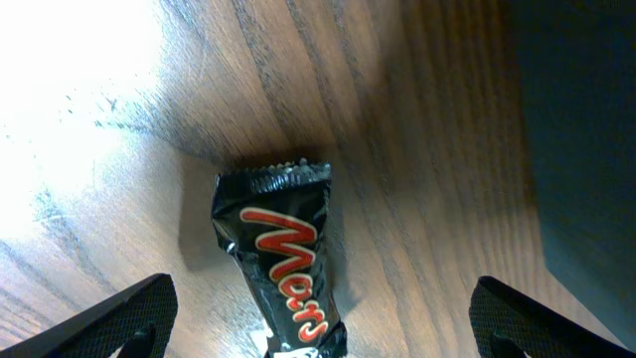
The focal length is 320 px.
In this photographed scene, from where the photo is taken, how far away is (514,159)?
10.6 centimetres

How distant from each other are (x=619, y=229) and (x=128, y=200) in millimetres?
132

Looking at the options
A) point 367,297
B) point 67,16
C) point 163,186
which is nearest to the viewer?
point 67,16

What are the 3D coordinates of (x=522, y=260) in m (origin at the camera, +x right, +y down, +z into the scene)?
(0.085, 0.034, 0.135)

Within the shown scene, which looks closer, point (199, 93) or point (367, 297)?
point (199, 93)

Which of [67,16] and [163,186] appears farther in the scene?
[163,186]

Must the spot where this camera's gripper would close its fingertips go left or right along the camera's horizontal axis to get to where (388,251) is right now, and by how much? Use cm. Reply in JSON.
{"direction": "right", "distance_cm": 2.5}

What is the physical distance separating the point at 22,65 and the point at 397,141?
0.295 feet

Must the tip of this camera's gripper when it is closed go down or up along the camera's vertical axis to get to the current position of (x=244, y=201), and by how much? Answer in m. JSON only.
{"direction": "up", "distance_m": 0.028}

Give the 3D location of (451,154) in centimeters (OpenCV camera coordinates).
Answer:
(4.1, -0.8, 10.0)

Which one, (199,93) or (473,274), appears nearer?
(199,93)

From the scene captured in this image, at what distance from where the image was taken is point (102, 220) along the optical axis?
0.293 ft

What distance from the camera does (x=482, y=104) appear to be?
9.3 centimetres

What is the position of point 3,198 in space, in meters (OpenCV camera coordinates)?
(-0.080, 0.005, 0.081)

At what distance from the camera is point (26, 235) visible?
3.44 inches

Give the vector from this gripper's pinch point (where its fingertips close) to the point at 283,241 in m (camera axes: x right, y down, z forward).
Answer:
(-0.009, -0.018, -0.012)

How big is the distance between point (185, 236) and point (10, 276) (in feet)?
0.17

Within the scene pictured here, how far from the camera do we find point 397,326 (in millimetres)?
144

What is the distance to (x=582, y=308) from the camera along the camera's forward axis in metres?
0.17

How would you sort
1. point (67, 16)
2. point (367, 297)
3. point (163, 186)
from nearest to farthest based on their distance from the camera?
point (67, 16)
point (163, 186)
point (367, 297)

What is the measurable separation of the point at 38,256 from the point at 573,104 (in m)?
0.15

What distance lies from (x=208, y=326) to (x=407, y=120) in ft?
0.34

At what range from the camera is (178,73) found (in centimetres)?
7.4

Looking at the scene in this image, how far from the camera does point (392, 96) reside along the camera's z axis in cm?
8.6

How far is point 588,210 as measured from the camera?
9.3 cm

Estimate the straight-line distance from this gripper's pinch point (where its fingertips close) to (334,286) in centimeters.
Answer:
2.8

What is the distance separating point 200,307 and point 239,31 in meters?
0.09
